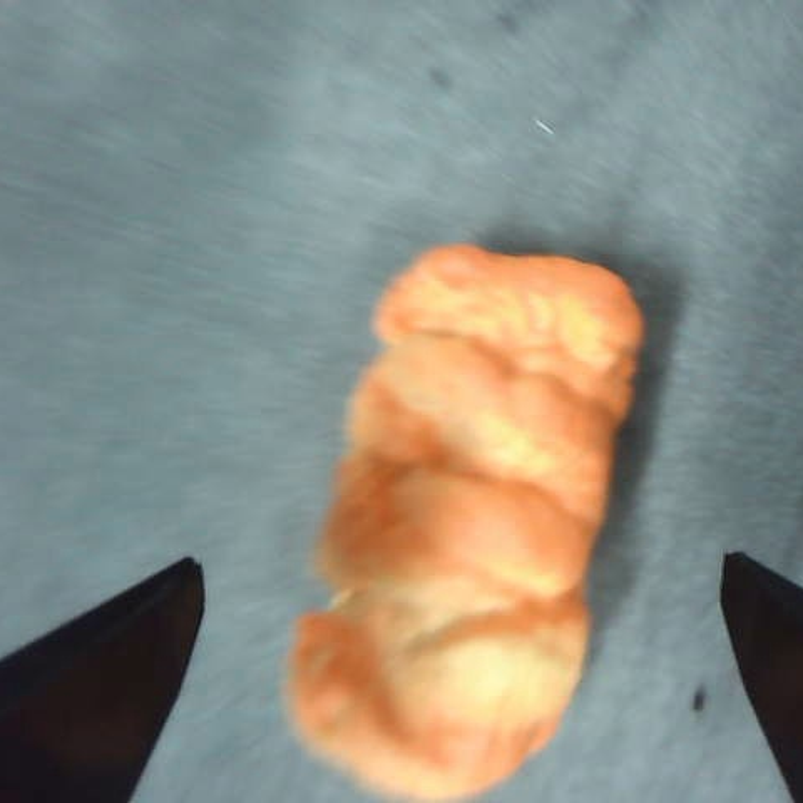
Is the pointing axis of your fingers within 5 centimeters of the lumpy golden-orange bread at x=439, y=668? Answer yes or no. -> yes
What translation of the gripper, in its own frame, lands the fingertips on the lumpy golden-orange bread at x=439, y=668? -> left 0.5 centimeters, then down 2.3 centimeters, then forward 0.6 centimeters
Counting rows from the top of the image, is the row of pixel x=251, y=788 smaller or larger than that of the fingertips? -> larger
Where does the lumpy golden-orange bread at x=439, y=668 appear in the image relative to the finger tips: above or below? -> below
